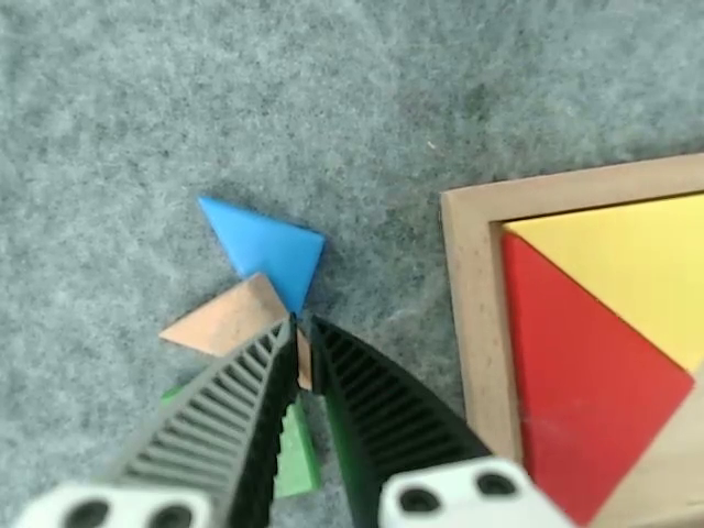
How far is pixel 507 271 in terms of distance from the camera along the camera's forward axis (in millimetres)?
133

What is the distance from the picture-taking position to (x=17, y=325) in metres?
0.139

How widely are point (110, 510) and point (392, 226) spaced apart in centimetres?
9.6

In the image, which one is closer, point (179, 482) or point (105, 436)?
point (179, 482)

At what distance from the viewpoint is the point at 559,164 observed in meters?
0.140

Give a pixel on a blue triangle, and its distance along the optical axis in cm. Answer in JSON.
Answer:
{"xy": [270, 245], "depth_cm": 13.0}

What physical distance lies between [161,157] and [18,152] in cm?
3.8

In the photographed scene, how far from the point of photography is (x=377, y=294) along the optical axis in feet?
0.464

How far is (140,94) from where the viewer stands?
135 millimetres

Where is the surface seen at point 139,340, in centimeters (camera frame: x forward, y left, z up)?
(14.0, 5.9, -2.1)

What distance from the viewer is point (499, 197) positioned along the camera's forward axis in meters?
0.133

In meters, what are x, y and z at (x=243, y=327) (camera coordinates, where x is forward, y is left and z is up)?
(0.125, 0.027, -0.015)

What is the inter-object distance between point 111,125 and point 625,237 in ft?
0.460

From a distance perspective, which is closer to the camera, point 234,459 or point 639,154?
point 234,459

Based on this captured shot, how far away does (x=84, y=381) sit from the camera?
0.462 ft

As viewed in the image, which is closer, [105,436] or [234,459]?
[234,459]

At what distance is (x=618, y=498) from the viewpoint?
14.3 centimetres

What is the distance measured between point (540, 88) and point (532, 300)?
0.059 meters
